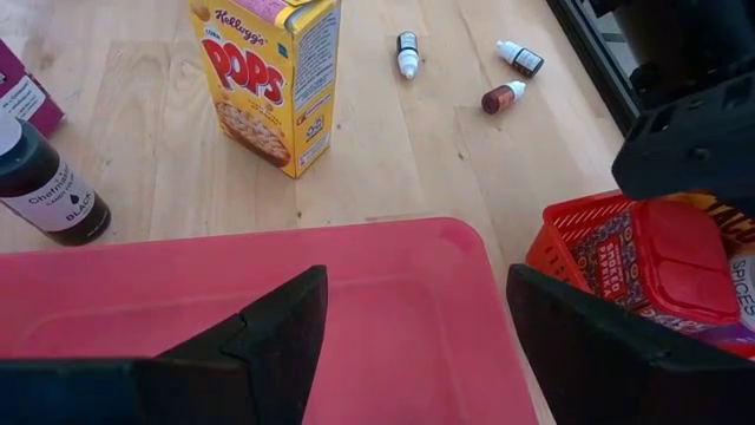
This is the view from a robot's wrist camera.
Where does the pink tray @ <236, 294> sit laterally compared with the fingertips?
A. left 98 millimetres
B. right 98 millimetres
=> A
Where does the dark bottle @ <48, 177> sit laterally compared with the fingertips?
A. right 174 millimetres
B. left 174 millimetres
=> B
Where does the red bin @ <638, 266> sit laterally compared with the fingertips?
A. left 123 millimetres
B. right 123 millimetres
=> B
Which way, up or down in its own camera frame, should the end effector shift to point directly at the pink tray @ <236, 294>?
A. up
B. down
=> B
How much does the wrist need to advance for the fingertips to be even with the pink tray @ <236, 294>?
A. 221 millimetres
B. 103 millimetres
C. 23 millimetres
D. 48 millimetres
=> B
